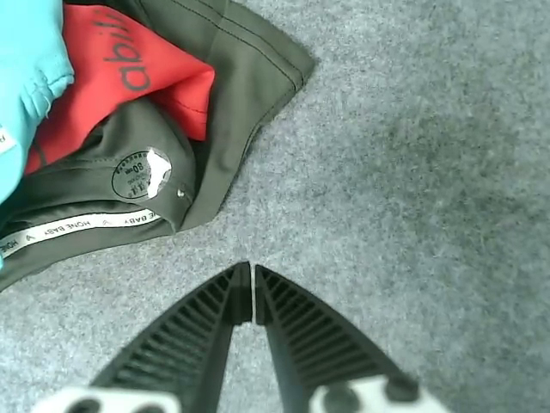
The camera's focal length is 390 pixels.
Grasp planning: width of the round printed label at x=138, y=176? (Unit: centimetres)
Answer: 2.3 cm.
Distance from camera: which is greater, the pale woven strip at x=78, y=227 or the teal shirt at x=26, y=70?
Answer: The pale woven strip.
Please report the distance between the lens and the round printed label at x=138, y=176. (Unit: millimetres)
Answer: 198 mm.
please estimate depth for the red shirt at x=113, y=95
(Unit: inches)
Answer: 6.7 in.
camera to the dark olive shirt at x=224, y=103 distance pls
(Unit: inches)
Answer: 8.6 in.
